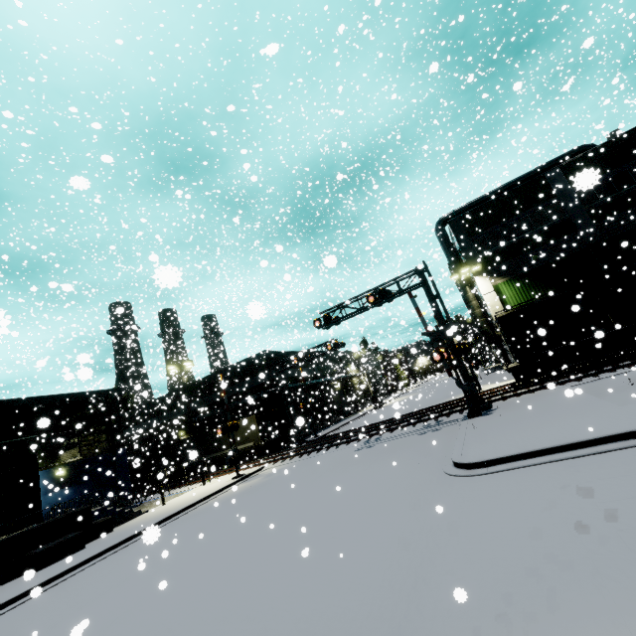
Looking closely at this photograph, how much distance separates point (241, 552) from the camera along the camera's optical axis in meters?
9.37

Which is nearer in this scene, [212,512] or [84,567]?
[84,567]

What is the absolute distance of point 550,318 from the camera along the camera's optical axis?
20969 millimetres

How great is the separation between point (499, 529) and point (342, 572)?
3.23 meters

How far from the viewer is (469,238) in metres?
28.2

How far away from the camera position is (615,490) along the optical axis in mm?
6184

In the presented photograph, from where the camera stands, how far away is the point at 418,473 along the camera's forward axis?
11.2 meters

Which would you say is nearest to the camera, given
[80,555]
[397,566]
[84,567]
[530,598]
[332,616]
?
[530,598]

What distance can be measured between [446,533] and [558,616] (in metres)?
2.93

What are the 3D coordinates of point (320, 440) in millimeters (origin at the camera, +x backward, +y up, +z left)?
(-28344, -10939, -221)

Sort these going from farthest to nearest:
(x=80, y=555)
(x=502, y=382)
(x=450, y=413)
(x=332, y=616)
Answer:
1. (x=502, y=382)
2. (x=450, y=413)
3. (x=80, y=555)
4. (x=332, y=616)

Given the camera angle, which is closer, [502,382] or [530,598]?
[530,598]

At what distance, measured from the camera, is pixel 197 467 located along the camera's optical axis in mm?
34156

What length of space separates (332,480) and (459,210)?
26370 mm

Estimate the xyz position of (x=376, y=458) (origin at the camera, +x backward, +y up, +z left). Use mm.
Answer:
(-15781, -6978, -2885)

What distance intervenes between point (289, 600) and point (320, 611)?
0.93 m

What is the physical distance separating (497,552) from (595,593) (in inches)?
63.9

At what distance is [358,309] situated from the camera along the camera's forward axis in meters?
21.1

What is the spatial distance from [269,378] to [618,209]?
34.3m

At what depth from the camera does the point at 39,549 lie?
14844 mm

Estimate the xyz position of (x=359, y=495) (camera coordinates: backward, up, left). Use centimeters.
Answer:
(-1101, -614, -143)

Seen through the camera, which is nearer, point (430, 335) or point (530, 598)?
point (530, 598)

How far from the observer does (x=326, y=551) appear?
7.66 metres
